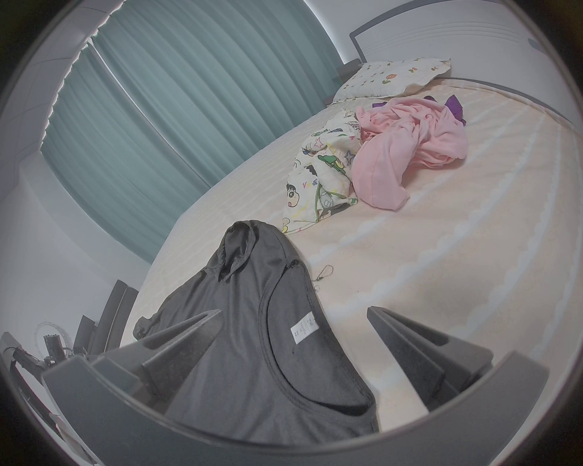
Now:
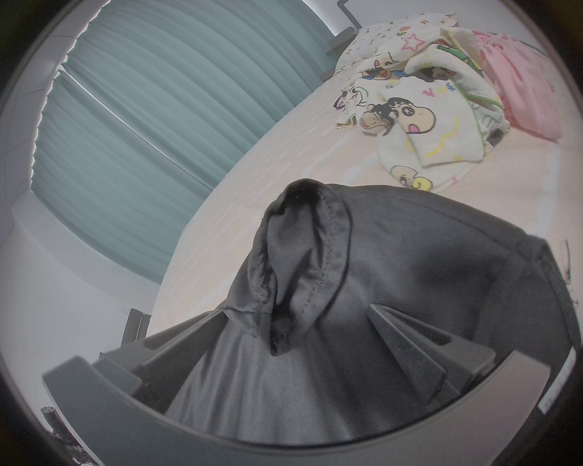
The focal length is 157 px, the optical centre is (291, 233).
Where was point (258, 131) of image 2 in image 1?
[258, 141]
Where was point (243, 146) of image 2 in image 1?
[243, 152]
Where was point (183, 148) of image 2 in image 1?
[190, 145]
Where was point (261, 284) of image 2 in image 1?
[221, 257]
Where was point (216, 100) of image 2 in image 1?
[225, 107]
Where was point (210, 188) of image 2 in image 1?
[208, 185]
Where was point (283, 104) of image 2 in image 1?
[283, 120]
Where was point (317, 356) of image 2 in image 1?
[233, 284]
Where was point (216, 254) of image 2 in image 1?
[205, 243]
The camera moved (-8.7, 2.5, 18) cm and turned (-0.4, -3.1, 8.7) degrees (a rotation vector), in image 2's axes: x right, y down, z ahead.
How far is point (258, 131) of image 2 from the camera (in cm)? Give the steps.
Same point in image 1: (258, 141)
Lens distortion: too large to triangulate
Depth by eye ≈ 111.7 cm
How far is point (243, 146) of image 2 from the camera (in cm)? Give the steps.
Same point in image 1: (243, 152)
Lens distortion: too large to triangulate
Depth by eye ≈ 115.8 cm
